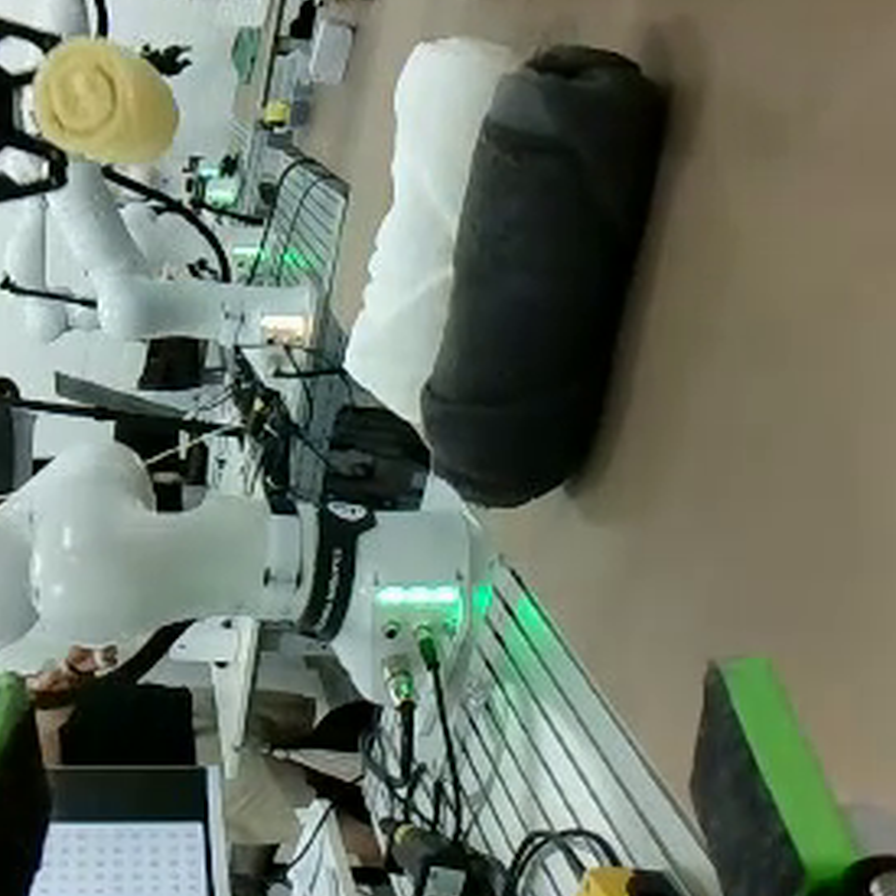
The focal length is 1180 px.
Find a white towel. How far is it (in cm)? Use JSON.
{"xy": [418, 210], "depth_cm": 66.3}
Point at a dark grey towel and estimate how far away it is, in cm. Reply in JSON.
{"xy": [539, 262], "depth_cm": 50.5}
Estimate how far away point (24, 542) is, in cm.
97.5
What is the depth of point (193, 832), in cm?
131.1
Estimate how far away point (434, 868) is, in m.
0.94
